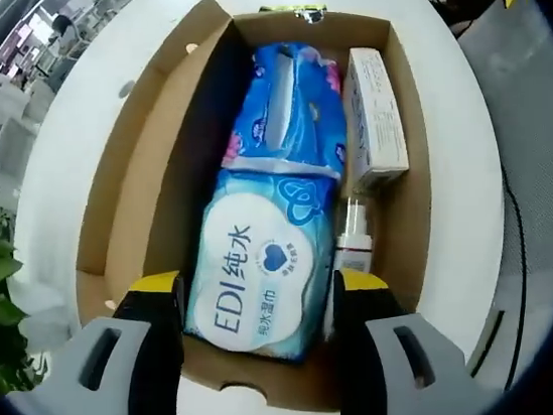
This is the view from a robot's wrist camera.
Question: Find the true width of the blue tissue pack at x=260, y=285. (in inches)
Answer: 3.2 inches.

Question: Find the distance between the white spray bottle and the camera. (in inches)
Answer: 5.5 inches.

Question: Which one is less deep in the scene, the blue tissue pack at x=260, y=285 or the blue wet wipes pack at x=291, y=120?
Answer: The blue tissue pack.

